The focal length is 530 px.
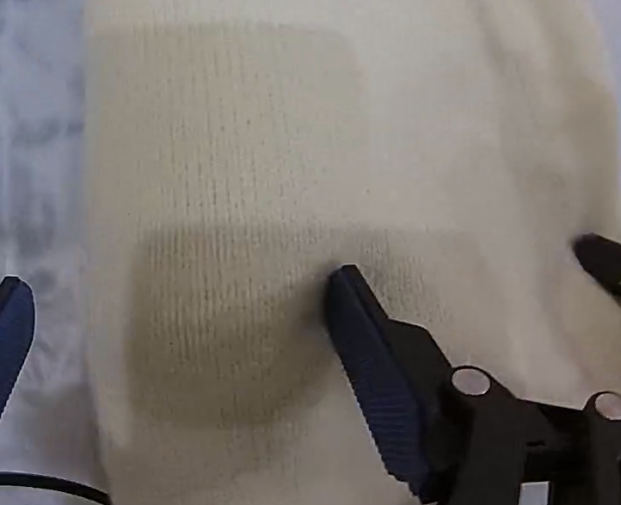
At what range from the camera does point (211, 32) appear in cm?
13.1

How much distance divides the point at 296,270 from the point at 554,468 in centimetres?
7.8

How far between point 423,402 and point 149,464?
7.3 centimetres

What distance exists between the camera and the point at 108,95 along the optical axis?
12.6cm

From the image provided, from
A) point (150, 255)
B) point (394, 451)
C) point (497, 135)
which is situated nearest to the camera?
point (394, 451)

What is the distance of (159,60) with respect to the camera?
12.7cm

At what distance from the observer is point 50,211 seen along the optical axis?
0.542 ft

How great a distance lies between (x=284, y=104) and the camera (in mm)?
136

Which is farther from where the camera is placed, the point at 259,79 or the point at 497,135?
the point at 497,135

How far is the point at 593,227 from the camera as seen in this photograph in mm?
221

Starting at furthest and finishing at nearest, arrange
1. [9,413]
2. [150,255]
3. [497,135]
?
[497,135] → [9,413] → [150,255]

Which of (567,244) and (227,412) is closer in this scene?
(227,412)

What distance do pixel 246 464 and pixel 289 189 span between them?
0.231 ft

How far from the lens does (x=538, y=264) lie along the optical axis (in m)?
0.198

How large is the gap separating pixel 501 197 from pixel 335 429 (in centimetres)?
10.3

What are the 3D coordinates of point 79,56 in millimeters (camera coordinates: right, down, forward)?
(-87, -75, 179)

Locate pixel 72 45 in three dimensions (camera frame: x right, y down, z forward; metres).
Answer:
(-0.091, -0.079, 0.179)

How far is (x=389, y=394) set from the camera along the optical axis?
0.095 meters

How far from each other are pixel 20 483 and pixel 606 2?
511 mm

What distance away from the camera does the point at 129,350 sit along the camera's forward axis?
120 millimetres

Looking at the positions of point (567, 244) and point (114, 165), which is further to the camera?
point (567, 244)

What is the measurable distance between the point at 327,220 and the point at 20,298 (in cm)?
7.7

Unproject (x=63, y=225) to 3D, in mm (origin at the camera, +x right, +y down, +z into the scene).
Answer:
(-83, -7, 166)
